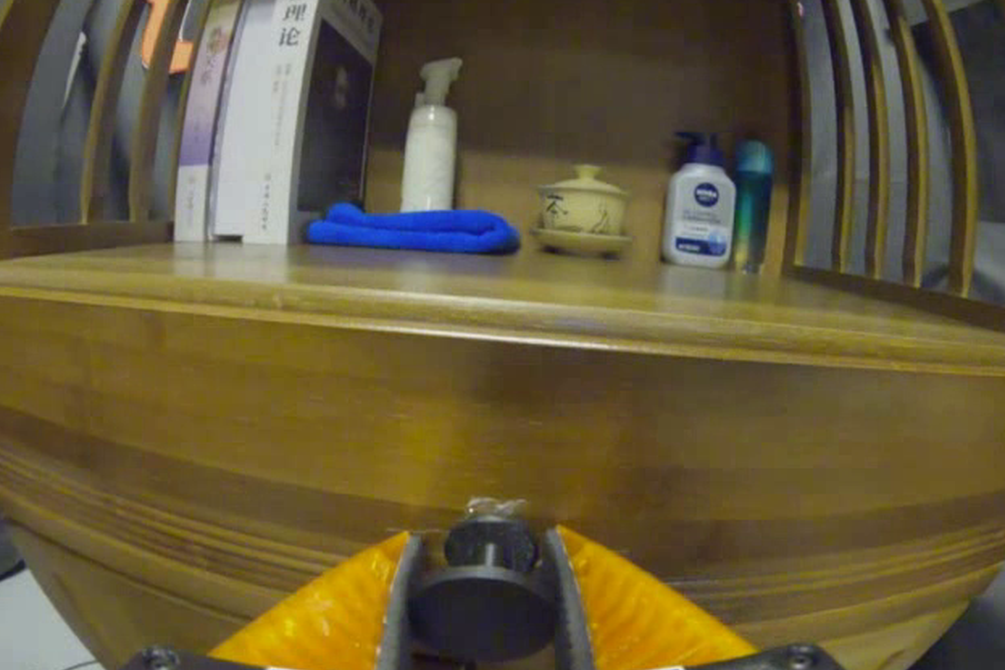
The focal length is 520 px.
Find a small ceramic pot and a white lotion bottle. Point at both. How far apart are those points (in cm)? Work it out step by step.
Small ceramic pot: at (581, 202), depth ≈ 39.1 cm
White lotion bottle: at (431, 129), depth ≈ 41.7 cm
Difference across the image ≈ 14.9 cm
Depth difference = 41.7 − 39.1 = 2.6 cm
Total distance = √(difference across the image² + depth difference²) = √(14.9² + 2.6²) = 15.1 cm
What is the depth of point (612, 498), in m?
0.134
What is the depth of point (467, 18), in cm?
42.7
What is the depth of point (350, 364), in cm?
13.0
